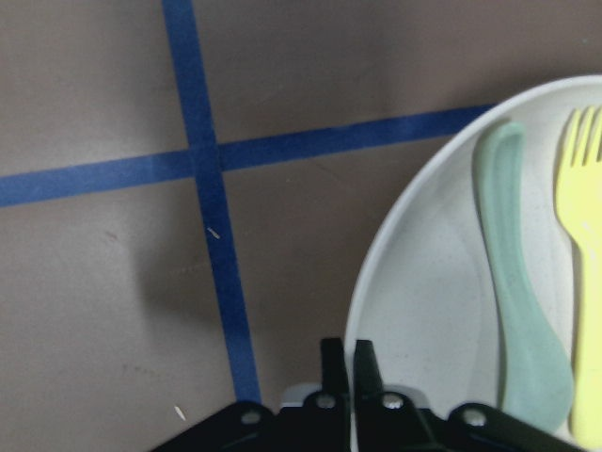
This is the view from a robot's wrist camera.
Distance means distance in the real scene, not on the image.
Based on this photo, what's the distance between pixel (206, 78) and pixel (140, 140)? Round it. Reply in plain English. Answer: Measured point to point, pixel (206, 78) and pixel (140, 140) are 0.03 m apart.
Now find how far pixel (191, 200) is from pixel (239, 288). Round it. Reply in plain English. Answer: Straight-line distance, pixel (239, 288) to pixel (191, 200): 0.04 m.
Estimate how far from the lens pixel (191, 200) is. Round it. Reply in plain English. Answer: The camera's distance to pixel (191, 200) comes out to 0.17 m.
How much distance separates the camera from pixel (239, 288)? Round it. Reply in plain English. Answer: Along the camera's viewing axis, pixel (239, 288) is 0.18 m out.
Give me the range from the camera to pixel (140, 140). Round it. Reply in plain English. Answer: The camera depth at pixel (140, 140) is 0.17 m.
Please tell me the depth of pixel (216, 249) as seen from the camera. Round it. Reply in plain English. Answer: The distance between the lens and pixel (216, 249) is 0.18 m.
